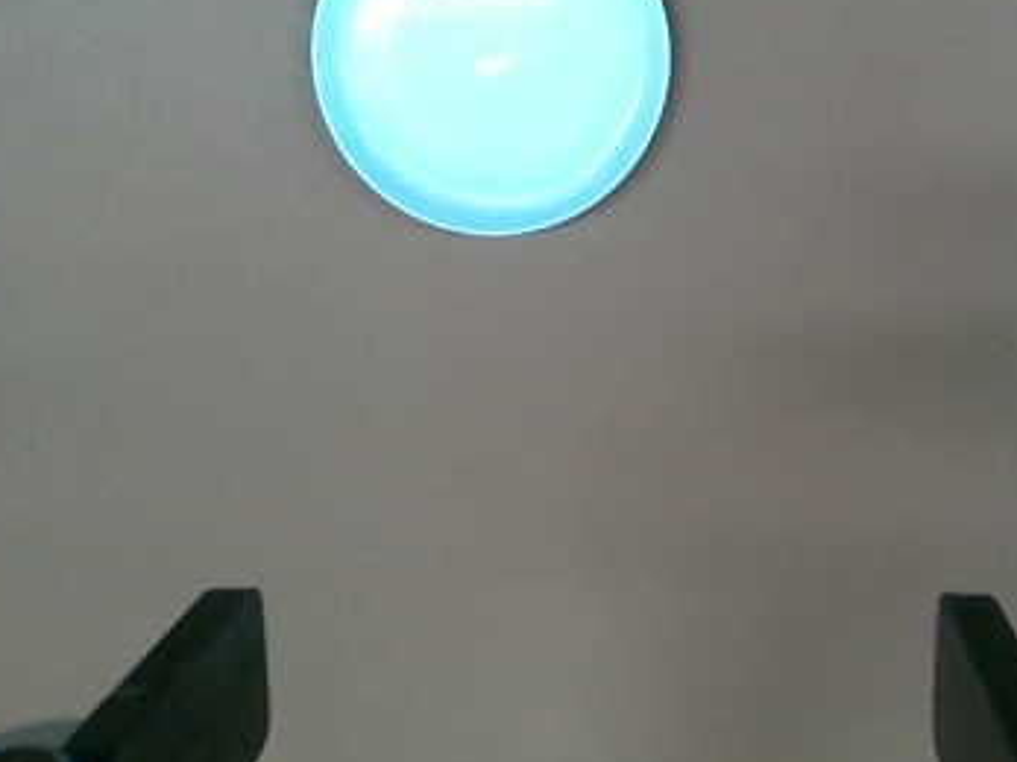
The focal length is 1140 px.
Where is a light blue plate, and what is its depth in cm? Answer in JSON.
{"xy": [490, 39], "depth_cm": 59.7}
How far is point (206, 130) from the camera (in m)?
0.612
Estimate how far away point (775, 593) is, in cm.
64.3
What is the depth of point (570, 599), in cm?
64.6
